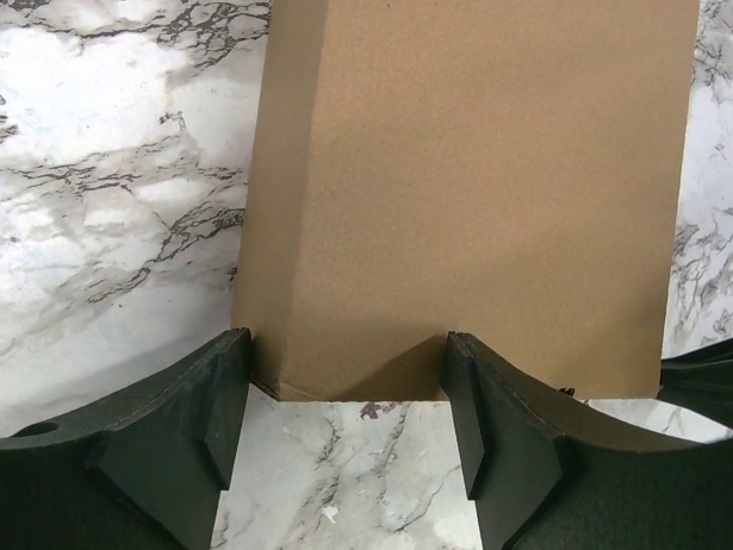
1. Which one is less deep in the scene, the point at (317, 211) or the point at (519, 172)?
The point at (317, 211).
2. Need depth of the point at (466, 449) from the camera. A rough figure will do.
0.12m.
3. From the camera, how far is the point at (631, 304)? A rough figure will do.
0.20m.
